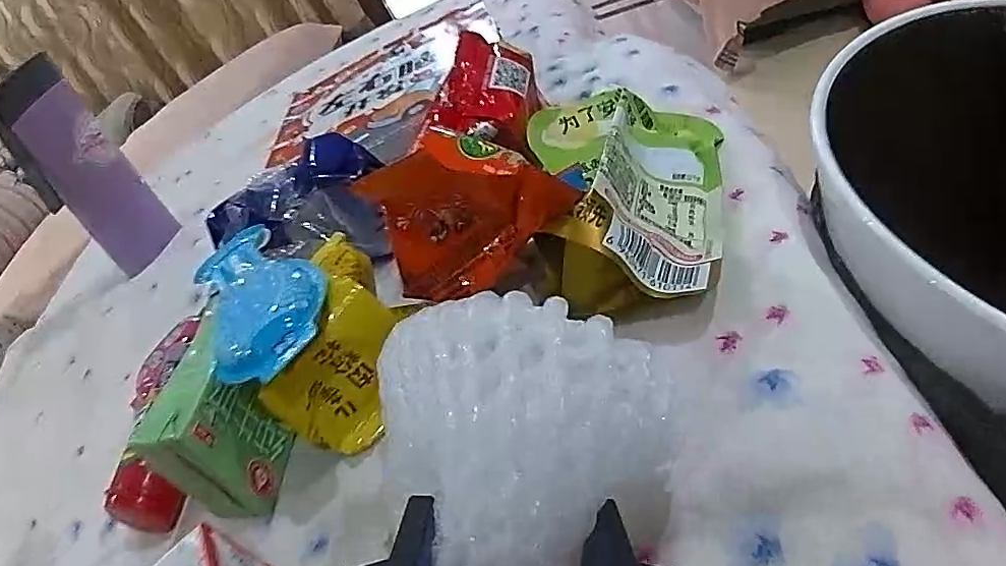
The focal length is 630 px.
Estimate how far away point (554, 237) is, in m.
0.186
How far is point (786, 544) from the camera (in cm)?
12.5
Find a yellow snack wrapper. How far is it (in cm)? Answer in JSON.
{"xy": [326, 396], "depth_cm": 19.1}
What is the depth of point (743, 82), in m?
1.156
